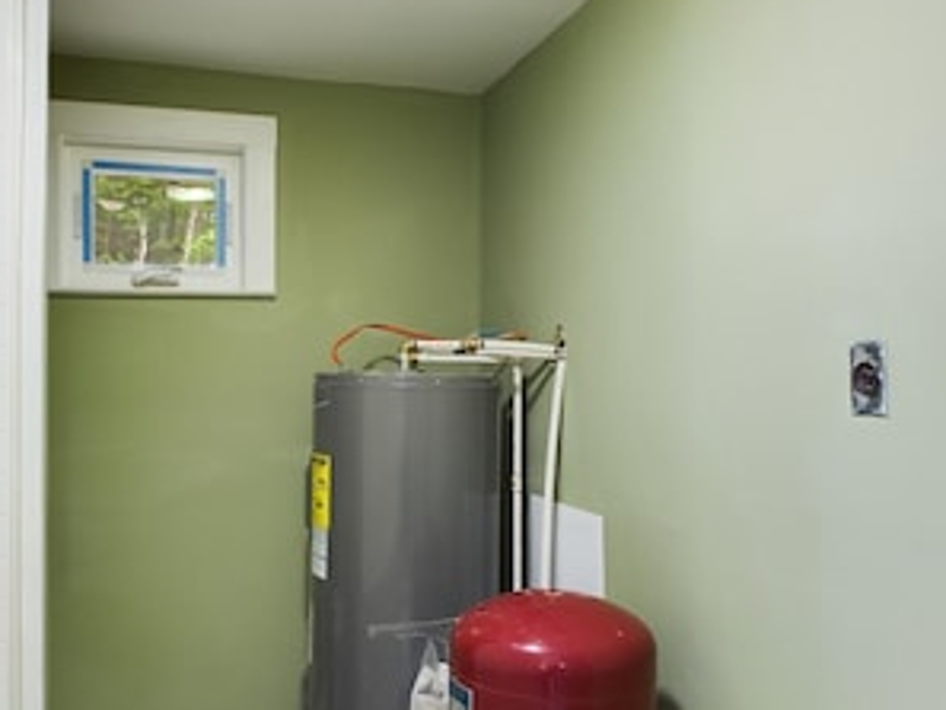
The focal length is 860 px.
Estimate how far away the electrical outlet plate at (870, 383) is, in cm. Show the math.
Edge pixels: (867, 340), (868, 417)
Physical size ≈ 11.9 cm
Apparent size = sqrt((868 - 867)^2 + (417 - 340)^2) = 77 px
Depth = focal length * physical size / apparent size = 860 * 11.9 / 77 = 132.9 cm
